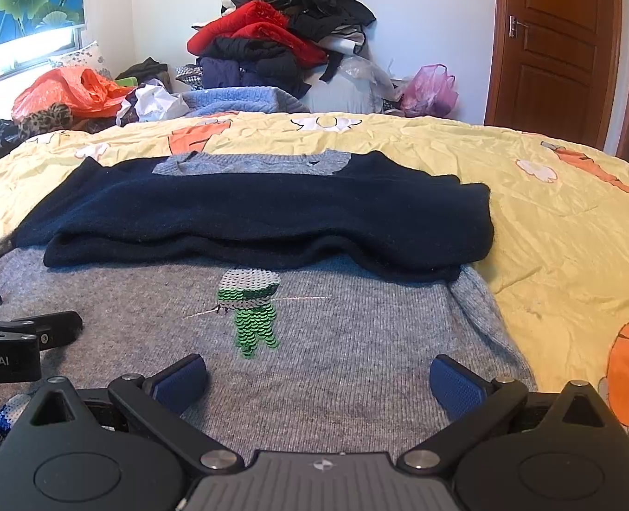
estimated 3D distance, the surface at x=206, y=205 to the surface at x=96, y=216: 92 millimetres
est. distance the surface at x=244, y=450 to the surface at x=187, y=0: 2795 millimetres
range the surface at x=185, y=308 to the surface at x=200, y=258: 45 millimetres
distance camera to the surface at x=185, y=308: 172 millimetres
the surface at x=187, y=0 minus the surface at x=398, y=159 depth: 1540 millimetres
